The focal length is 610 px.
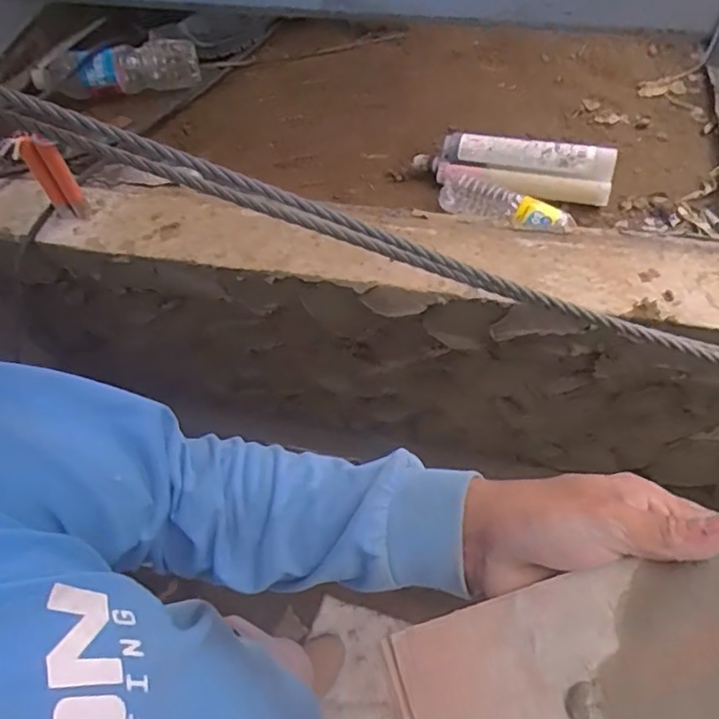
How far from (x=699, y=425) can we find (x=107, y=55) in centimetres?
111.8

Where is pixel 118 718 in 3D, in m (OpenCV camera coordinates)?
(-0.095, 0.142, 0.241)

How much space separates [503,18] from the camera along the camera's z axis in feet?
0.725

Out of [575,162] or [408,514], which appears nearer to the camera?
[408,514]

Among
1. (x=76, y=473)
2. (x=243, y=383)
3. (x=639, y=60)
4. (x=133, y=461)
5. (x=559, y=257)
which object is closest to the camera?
(x=76, y=473)

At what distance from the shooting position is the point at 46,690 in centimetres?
22.4

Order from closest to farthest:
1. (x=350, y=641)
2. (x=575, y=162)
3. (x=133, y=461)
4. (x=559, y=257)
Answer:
1. (x=133, y=461)
2. (x=559, y=257)
3. (x=575, y=162)
4. (x=350, y=641)

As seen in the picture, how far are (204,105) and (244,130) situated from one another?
0.282 ft

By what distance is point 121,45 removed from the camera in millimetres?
1045

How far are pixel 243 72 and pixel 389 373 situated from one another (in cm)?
61.7

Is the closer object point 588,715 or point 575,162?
point 588,715

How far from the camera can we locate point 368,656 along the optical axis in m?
1.376

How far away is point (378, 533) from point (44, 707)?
17.4 cm

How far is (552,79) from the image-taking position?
1.019 metres

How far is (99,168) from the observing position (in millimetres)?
876

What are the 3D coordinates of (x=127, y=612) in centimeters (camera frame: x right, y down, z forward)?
(-10.6, 11.6, 28.0)

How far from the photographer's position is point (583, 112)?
1011mm

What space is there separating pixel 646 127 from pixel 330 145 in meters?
0.516

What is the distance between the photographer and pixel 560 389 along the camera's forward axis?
2.646 feet

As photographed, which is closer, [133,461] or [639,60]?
[133,461]

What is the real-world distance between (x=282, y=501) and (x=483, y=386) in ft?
1.762

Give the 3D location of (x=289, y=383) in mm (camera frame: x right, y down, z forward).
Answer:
(-112, 39, 977)

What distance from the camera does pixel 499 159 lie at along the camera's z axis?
0.899 m
